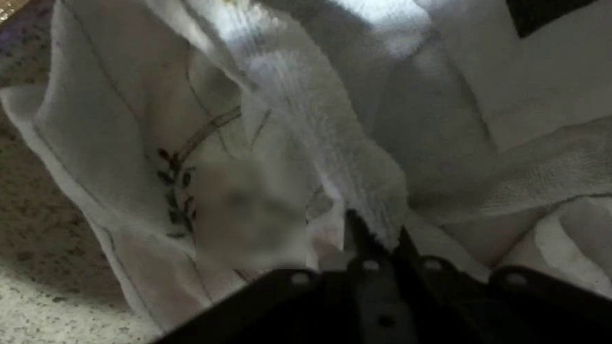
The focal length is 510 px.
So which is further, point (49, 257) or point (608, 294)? point (49, 257)
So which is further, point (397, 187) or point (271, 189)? point (271, 189)
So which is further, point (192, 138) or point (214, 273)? point (214, 273)
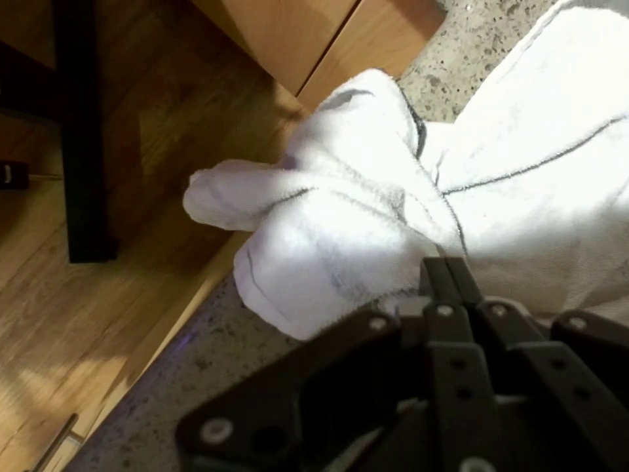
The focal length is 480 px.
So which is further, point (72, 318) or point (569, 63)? point (72, 318)
